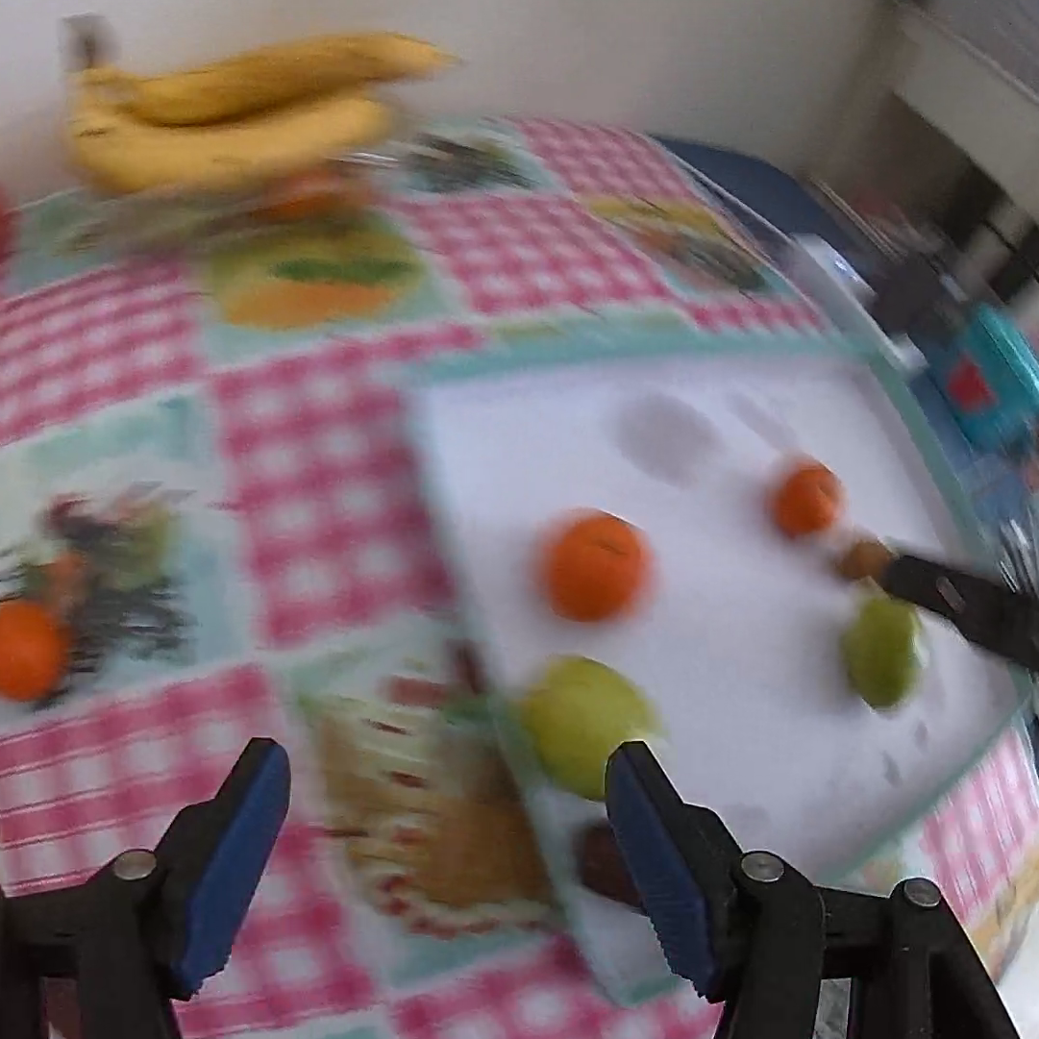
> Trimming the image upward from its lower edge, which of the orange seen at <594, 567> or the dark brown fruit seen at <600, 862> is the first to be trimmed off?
the dark brown fruit
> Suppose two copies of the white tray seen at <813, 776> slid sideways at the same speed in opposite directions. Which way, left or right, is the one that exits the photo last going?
left
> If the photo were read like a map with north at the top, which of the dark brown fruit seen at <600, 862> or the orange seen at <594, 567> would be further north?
the orange
